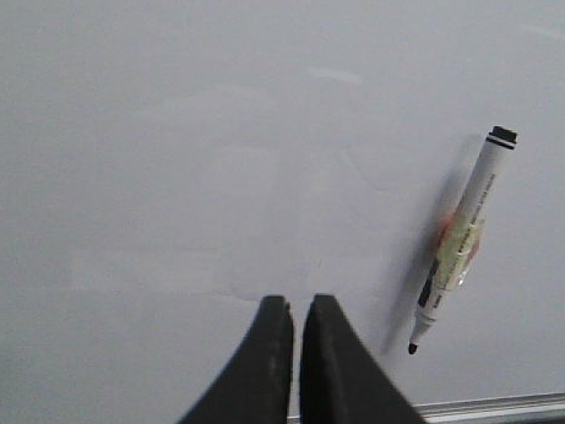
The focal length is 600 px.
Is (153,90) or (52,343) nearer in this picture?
(153,90)

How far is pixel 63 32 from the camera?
23.8cm

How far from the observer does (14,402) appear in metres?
0.292

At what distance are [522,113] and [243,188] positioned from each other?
16.1cm

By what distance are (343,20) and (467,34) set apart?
0.229ft

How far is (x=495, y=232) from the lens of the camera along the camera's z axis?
35.1 centimetres

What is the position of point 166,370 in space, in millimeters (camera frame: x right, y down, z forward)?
(-58, 79, 312)

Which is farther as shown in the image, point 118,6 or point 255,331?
point 118,6

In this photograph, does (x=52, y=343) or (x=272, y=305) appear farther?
(x=52, y=343)

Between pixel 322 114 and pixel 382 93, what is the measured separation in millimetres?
33

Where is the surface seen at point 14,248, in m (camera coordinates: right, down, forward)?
(-0.114, 0.015, 0.265)

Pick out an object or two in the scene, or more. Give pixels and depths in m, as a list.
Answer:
- marker [462, 242]: 0.332 m

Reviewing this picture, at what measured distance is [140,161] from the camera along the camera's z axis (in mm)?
268

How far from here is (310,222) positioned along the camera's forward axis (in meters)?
0.308

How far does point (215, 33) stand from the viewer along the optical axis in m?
0.257

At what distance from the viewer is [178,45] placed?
25.4 centimetres

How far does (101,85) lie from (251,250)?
0.352 feet

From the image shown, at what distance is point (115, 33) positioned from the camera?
24.4cm
